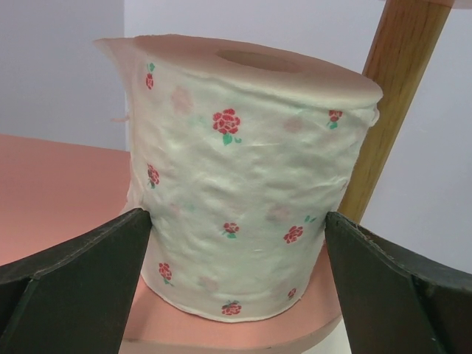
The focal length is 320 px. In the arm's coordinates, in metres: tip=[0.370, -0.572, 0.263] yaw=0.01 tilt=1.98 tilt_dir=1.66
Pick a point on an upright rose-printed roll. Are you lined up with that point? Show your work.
Upright rose-printed roll: pixel (245, 147)
Where the gripper would land, going straight down: (220, 291)
Error right in the image ~ -0.002 m
Error up in the image ~ -0.024 m, ignoring height (the point only appears above the landing spot because of the viewpoint)
Image right, in the arm's axes = (cos(yaw), sin(yaw)) = (cos(0.01), sin(0.01)) = (1.000, 0.010)
Image up, in the arm's axes = (-sin(yaw), cos(yaw)) = (-0.010, 1.000)
Move = error right * image right + error up * image up = -0.002 * (1.000, 0.010) + (-0.024) * (-0.010, 1.000) = (-0.002, -0.024) m
Target = tip + move = (0.370, -0.572) + (-0.002, -0.024) = (0.368, -0.596) m
Length of the move = sqrt((-0.002)**2 + (-0.024)**2) = 0.024 m
Lined up (within 0.02 m)? 0.024 >= 0.02, so no
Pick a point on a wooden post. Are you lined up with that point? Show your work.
Wooden post: pixel (393, 96)
Where the gripper would land, going straight down: (220, 291)
Error right in the image ~ 0.070 m
Error up in the image ~ 0.041 m
Image right, in the arm's axes = (cos(yaw), sin(yaw)) = (cos(0.01), sin(0.01)) = (1.000, 0.010)
Image up, in the arm's axes = (-sin(yaw), cos(yaw)) = (-0.010, 1.000)
Move = error right * image right + error up * image up = 0.070 * (1.000, 0.010) + 0.041 * (-0.010, 1.000) = (0.070, 0.042) m
Target = tip + move = (0.370, -0.572) + (0.070, 0.042) = (0.440, -0.530) m
Length of the move = sqrt(0.070**2 + 0.042**2) = 0.082 m
Lined up (within 0.02 m)? 0.082 >= 0.02, so no
